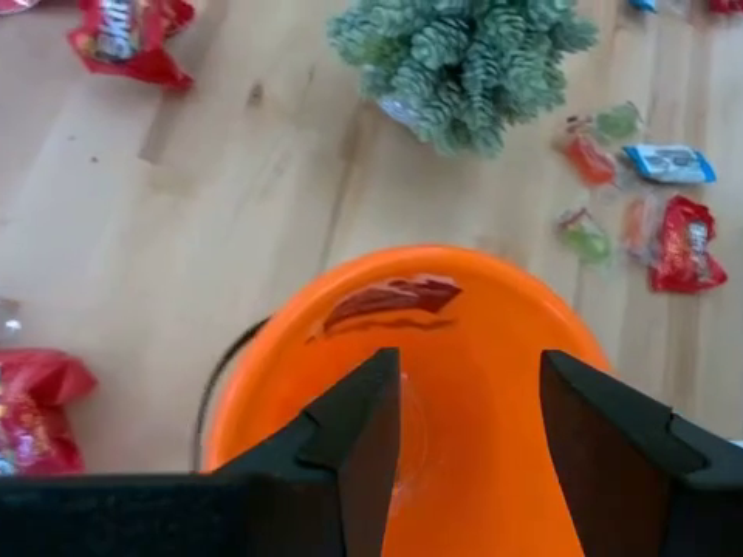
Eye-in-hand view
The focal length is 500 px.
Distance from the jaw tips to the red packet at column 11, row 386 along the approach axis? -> About 4.0 inches
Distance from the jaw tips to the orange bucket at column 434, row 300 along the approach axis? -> About 4.7 inches
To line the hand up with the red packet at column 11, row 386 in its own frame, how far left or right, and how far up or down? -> Left: 8.0 inches, then down: 2.6 inches
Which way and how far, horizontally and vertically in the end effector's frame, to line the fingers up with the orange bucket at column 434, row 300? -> Left: 0.3 inches, then down: 1.3 inches
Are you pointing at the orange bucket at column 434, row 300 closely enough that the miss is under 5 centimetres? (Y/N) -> Y
